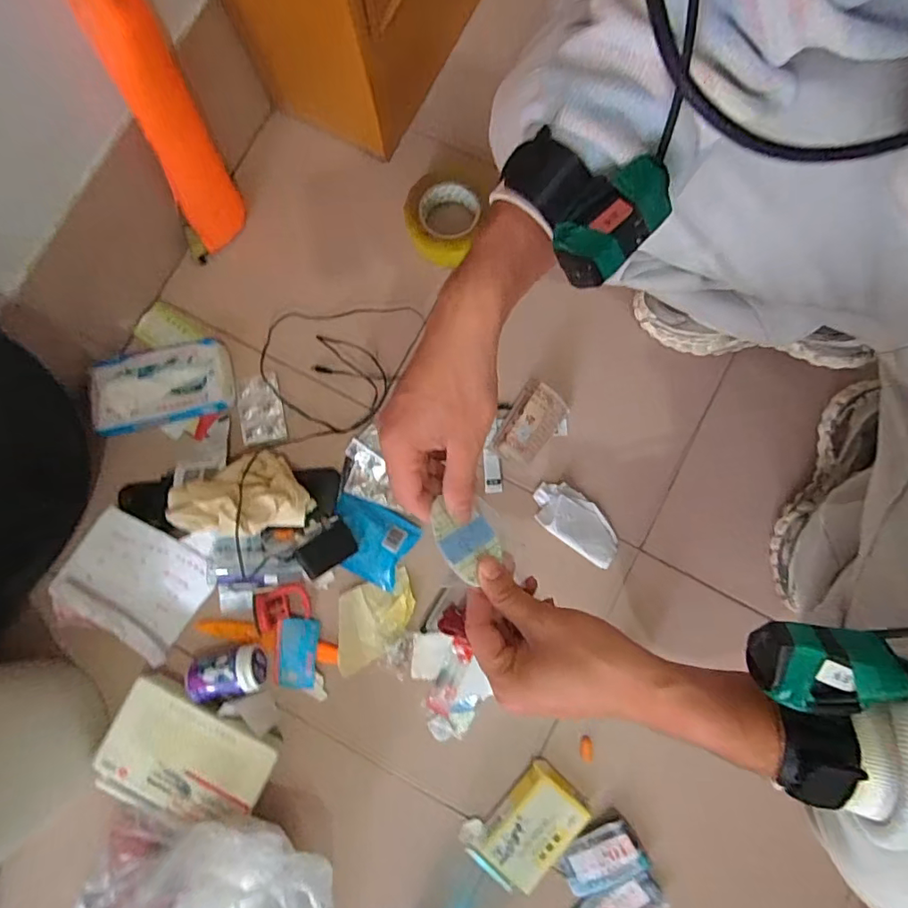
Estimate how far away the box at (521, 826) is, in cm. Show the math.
Opposite edges: (568, 781), (492, 878)
Real span: about 15.0 cm
Apparent span = sqrt((568 - 492)^2 + (878 - 781)^2) = 123 px
Focal length: about 530 px
Distance = focal length * real span / apparent span = 530 * 15.0 / 123 = 64.6 cm
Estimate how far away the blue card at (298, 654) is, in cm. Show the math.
Opposite edges: (301, 617), (295, 690)
Real span: about 9.3 cm
Apparent span = sqrt((301 - 295)^2 + (690 - 617)^2) = 73 px
Distance = focal length * real span / apparent span = 530 * 9.3 / 73 = 67.5 cm
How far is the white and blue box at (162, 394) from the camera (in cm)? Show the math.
Opposite edges: (90, 401), (232, 370)
Real span: about 19.4 cm
Apparent span = sqrt((232 - 90)^2 + (401 - 370)^2) = 145 px
Distance = focal length * real span / apparent span = 530 * 19.4 / 145 = 70.9 cm
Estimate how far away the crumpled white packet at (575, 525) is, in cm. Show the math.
Opposite edges: (534, 491), (617, 551)
Real span: about 13.3 cm
Apparent span = sqrt((617 - 534)^2 + (551 - 491)^2) = 102 px
Distance = focal length * real span / apparent span = 530 * 13.3 / 102 = 69.1 cm
